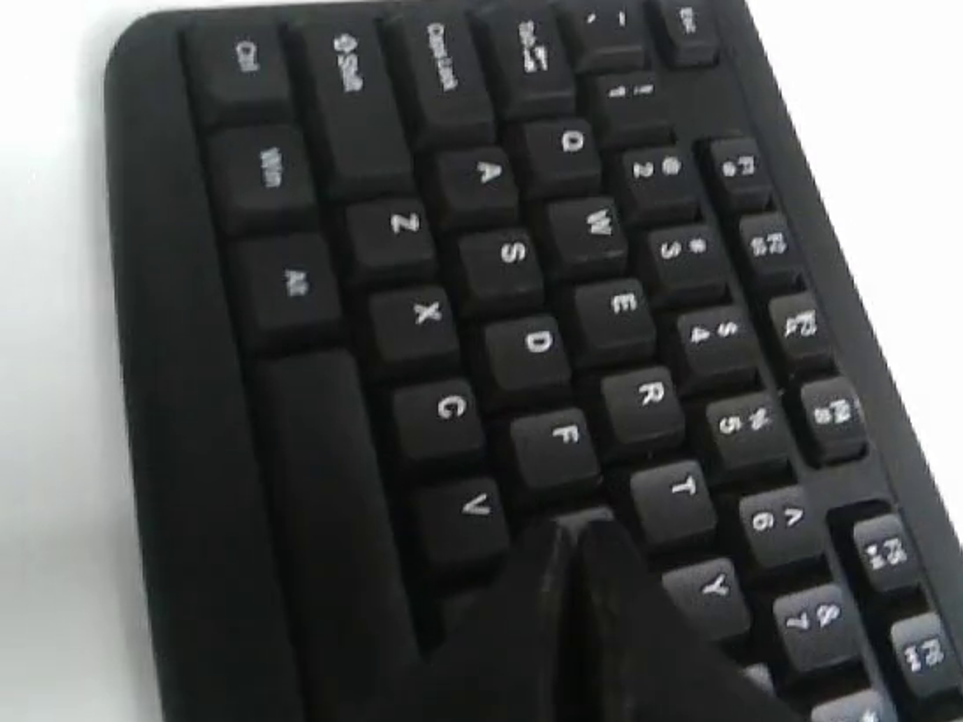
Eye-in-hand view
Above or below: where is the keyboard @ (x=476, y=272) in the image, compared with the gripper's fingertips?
above

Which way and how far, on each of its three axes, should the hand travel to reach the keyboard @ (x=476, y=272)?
left 1.7 cm, then up 3.6 cm, then forward 6.1 cm

